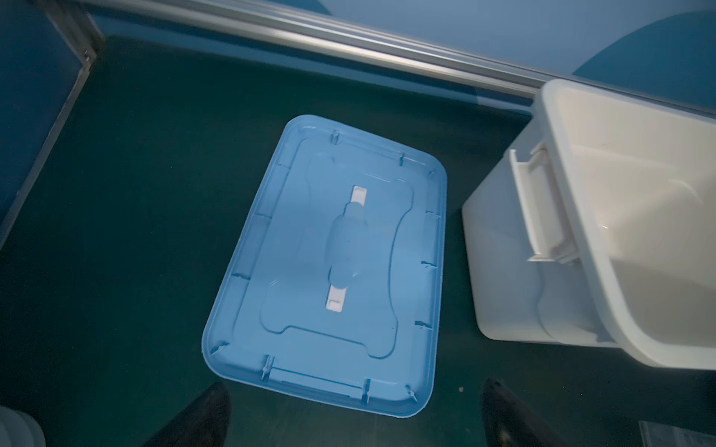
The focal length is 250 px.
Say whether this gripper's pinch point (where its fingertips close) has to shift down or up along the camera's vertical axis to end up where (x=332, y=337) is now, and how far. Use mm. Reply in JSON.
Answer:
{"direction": "down", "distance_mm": 44}

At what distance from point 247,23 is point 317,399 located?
415mm

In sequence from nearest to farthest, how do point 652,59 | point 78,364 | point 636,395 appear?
point 78,364 < point 636,395 < point 652,59

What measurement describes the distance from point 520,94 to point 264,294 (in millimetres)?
475

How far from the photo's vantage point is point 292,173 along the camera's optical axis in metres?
0.336

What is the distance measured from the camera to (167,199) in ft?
0.977

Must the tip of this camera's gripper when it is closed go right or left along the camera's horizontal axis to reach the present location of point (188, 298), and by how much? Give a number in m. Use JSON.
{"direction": "left", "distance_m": 0.173}

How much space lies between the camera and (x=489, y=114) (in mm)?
459

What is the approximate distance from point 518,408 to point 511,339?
9.31 inches

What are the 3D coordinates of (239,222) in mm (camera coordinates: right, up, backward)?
(-137, 25, -305)

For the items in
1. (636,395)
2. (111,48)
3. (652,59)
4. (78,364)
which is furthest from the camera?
(652,59)

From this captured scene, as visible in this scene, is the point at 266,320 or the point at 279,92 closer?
the point at 266,320

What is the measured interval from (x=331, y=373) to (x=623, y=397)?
375mm

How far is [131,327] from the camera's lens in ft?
0.814

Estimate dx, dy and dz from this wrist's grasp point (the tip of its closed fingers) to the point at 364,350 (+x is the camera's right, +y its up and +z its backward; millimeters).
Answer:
(13, -58, -182)

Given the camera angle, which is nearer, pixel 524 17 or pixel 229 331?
pixel 229 331

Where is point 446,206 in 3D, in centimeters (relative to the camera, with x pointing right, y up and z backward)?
(13.8, 5.1, -36.9)

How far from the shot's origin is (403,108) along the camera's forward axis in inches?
16.67

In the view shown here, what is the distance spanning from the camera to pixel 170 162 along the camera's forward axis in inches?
12.37

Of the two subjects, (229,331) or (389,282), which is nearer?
(229,331)

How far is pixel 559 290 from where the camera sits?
196 millimetres

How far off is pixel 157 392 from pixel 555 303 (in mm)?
357

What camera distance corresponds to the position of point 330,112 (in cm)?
39.1

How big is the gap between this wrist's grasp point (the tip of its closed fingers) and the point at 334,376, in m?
0.186

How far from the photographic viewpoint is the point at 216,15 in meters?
0.304

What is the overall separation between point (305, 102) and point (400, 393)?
39.4 cm

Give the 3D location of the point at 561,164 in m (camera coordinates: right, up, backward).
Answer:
(0.158, 0.057, -0.189)
